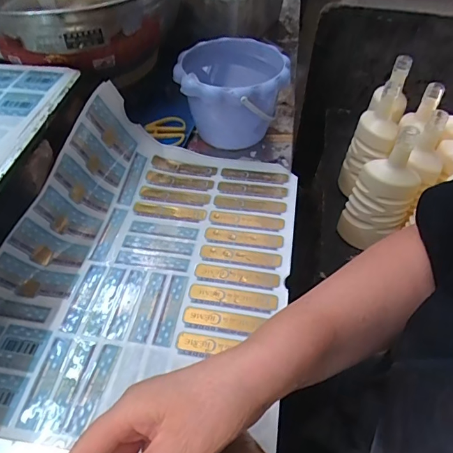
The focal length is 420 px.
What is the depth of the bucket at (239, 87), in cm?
61.0
